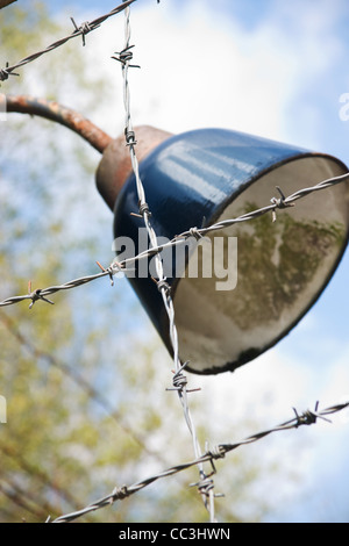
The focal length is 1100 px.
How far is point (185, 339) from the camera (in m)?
1.430
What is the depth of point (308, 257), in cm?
144.7
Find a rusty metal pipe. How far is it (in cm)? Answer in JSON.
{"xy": [59, 117], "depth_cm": 165.5}
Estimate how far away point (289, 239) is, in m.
1.457
